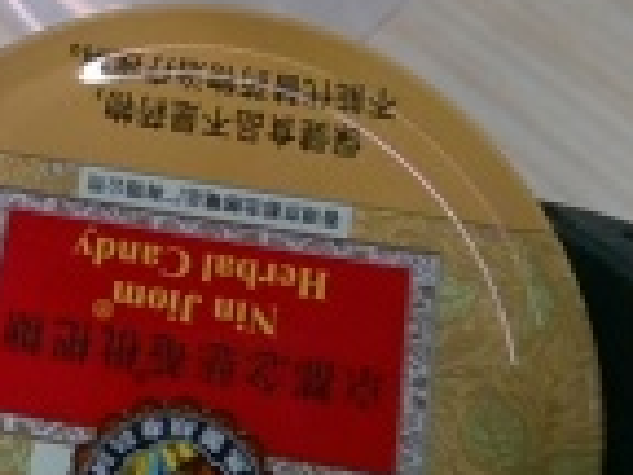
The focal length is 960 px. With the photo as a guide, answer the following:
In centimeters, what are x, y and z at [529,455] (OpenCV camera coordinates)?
(1.6, 1.7, 8.1)

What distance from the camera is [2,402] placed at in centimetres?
7.2

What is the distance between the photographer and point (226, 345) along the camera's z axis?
0.249 ft

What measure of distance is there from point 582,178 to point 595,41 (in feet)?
0.115

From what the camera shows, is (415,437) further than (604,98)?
No

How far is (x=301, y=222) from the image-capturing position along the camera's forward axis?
79 mm

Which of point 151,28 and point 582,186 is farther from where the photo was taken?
point 582,186

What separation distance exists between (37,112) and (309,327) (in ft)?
0.092

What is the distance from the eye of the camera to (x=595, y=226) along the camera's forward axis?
0.097m

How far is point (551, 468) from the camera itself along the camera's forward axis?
8.1 centimetres

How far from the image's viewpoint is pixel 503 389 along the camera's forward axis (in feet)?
0.266

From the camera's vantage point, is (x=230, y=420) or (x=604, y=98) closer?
(x=230, y=420)

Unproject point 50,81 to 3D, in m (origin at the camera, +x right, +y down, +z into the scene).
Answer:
(-0.022, -0.013, 0.077)

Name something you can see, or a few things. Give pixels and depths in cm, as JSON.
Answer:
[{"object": "round gold candy tin", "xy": [204, 380], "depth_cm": 7.5}]

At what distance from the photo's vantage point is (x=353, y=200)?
0.080 meters

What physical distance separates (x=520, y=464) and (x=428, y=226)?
1.9 centimetres

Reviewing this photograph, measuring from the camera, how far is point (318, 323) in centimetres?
7.8
